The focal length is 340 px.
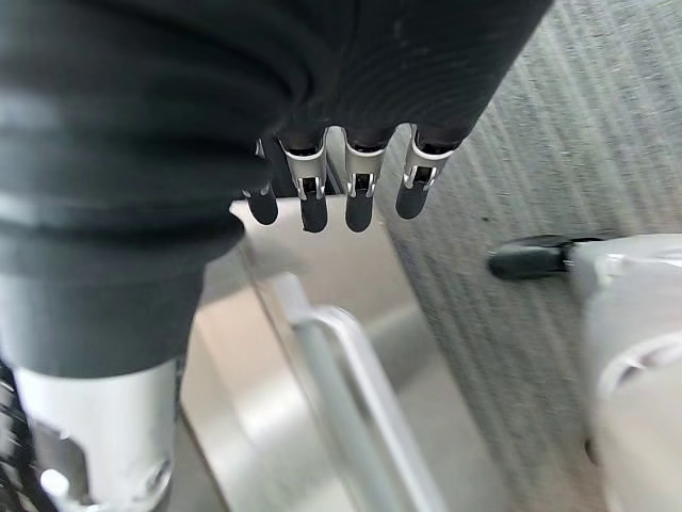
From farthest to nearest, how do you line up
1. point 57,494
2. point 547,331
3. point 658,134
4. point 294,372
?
point 547,331 → point 658,134 → point 294,372 → point 57,494

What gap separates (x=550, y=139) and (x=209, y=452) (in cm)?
60.4

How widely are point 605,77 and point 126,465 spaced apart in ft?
2.181

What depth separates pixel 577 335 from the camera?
54.6cm

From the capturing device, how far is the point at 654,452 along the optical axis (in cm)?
10.9

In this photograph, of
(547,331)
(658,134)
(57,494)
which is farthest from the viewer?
(547,331)

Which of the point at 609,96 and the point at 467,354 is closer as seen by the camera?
the point at 609,96

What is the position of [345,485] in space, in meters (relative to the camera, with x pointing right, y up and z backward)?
(0.009, -0.091, -0.145)

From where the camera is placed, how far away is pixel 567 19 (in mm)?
468

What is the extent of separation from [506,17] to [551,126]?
1.853 ft

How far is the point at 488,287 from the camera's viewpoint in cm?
59.3

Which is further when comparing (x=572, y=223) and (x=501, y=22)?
(x=572, y=223)

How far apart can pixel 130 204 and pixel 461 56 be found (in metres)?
0.068

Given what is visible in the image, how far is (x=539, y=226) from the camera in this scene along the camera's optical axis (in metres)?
0.538

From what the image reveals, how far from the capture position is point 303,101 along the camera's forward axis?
70 mm

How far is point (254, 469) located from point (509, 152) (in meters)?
0.580

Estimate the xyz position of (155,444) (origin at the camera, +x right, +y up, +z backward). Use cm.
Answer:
(-3.2, -3.2, -6.4)

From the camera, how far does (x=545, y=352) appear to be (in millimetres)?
574

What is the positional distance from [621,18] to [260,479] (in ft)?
2.229

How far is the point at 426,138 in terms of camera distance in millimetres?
120

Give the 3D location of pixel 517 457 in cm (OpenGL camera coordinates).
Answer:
(36.1, -34.4, -63.3)

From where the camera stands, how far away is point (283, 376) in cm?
14.7
